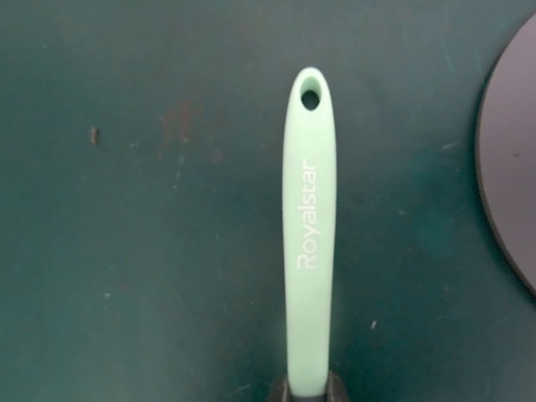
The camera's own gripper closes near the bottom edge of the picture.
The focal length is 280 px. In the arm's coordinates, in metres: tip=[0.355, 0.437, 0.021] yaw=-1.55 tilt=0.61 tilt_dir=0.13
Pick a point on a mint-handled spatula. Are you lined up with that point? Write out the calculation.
Mint-handled spatula: pixel (309, 129)
Spot straight below the gripper: (304, 390)
Offset right in the image: about 0.003 m
Offset up in the image: about 0.076 m
Image right, in the arm's axes = (cos(yaw), sin(yaw)) = (cos(-1.55), sin(-1.55)) = (0.021, -1.000)
Image up, in the arm's axes = (-sin(yaw), cos(yaw)) = (1.000, 0.021)
Move = offset right * image right + offset up * image up = 0.003 * (0.021, -1.000) + 0.076 * (1.000, 0.021) = (0.076, -0.001) m
New position = tip + move = (0.355, 0.437) + (0.076, -0.001) = (0.431, 0.436) m
Distance to move = sqrt(0.076^2 + (-0.001)^2) = 0.076 m
Lined up (within 0.02 m)? 0.076 >= 0.02, so no
